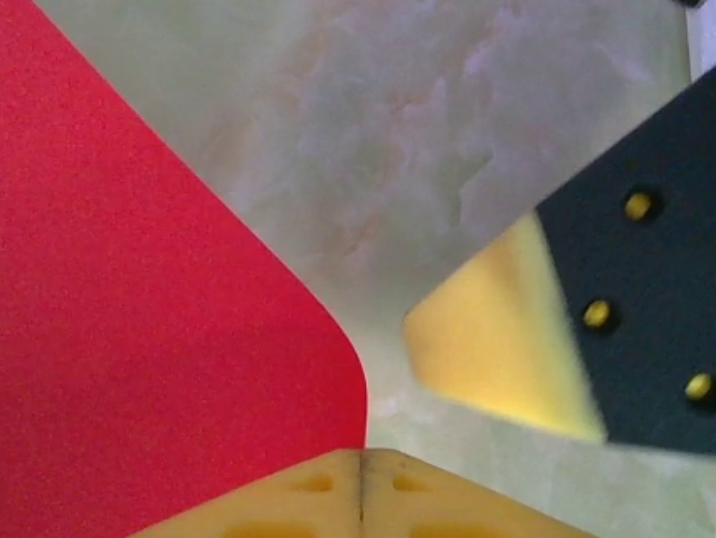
Input: Is the point at x=182, y=537 more than 3 cm from where the picture was taken? Reply YES or NO.
Output: YES
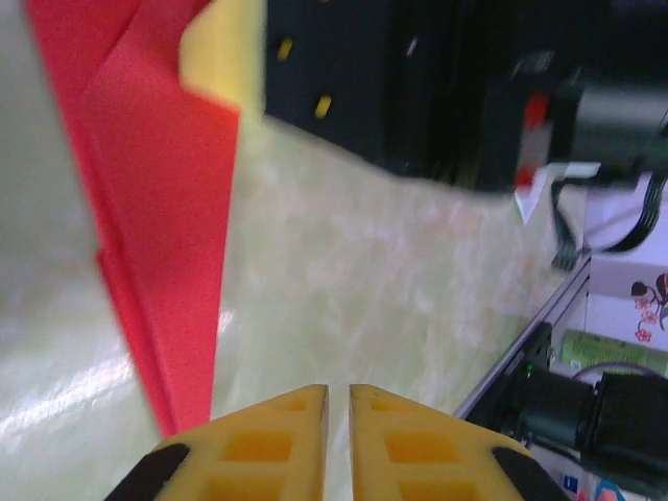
Input: Is the point at x=185, y=388 more than 23 cm from where the picture was taken? Reply YES or NO.
Output: NO
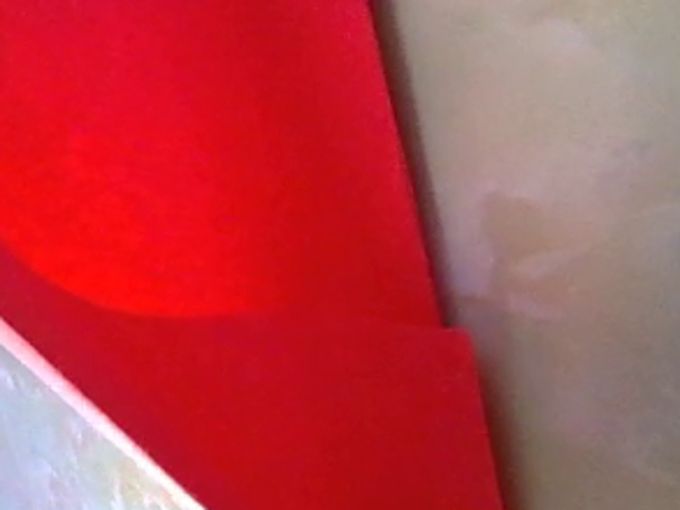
Input: Is the point at x=275, y=239 more than 20 cm from where the picture was taken? Reply YES or NO.
Output: NO
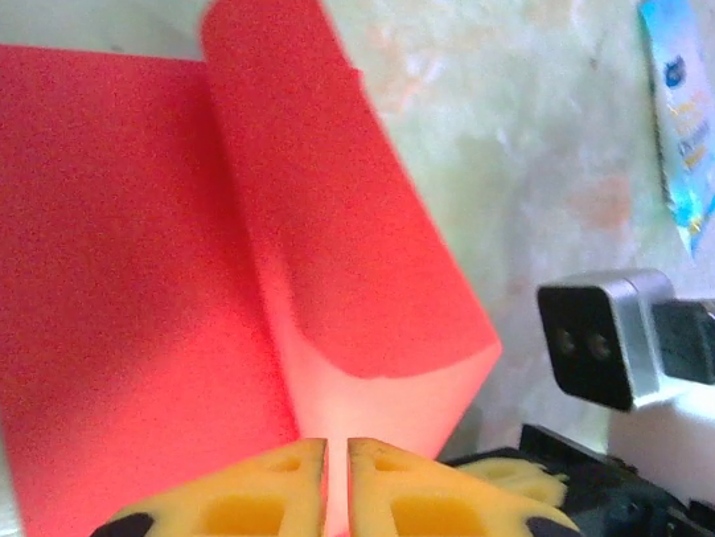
Input: Is the point at x=711, y=374 more than 7 cm from where the picture was taken? Reply YES or NO.
Output: YES
